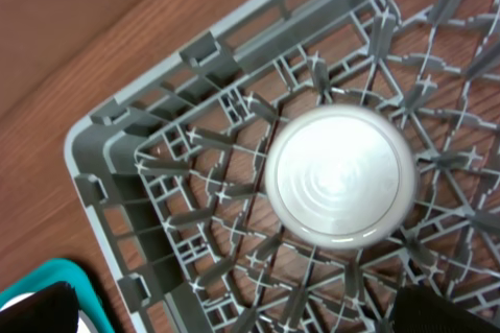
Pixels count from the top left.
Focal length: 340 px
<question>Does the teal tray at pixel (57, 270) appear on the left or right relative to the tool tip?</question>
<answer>Left.</answer>
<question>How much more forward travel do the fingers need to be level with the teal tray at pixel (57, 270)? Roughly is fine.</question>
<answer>0.25 meters.</answer>
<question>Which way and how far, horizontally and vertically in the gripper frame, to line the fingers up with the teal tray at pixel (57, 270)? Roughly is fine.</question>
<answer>Left by 0.22 meters, down by 0.20 meters.</answer>
